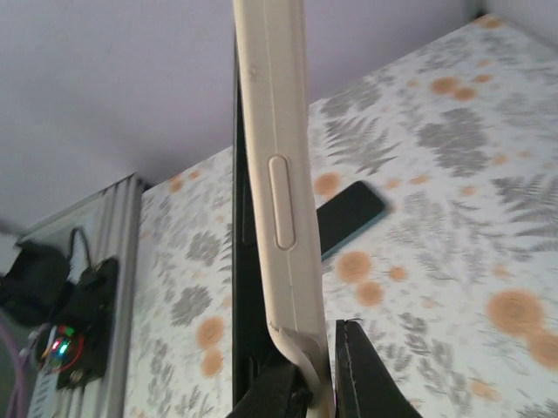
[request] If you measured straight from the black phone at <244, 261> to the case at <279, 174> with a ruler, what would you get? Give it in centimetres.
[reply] about 2.2 centimetres
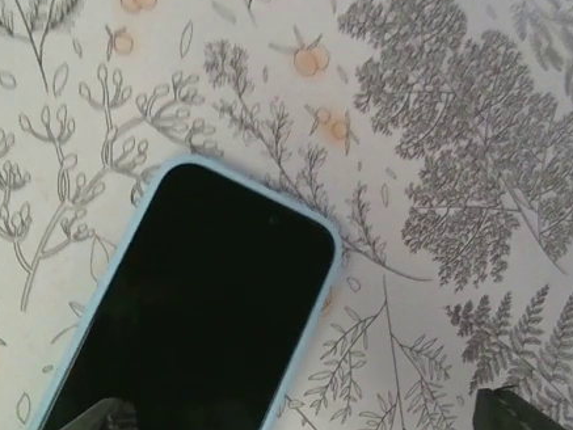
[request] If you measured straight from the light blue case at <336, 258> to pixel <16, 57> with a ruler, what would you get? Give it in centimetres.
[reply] about 13.5 centimetres
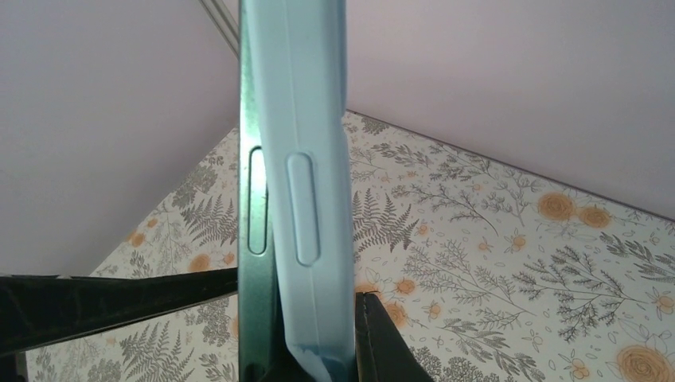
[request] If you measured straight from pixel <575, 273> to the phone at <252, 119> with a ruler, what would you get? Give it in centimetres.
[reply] about 43.2 centimetres
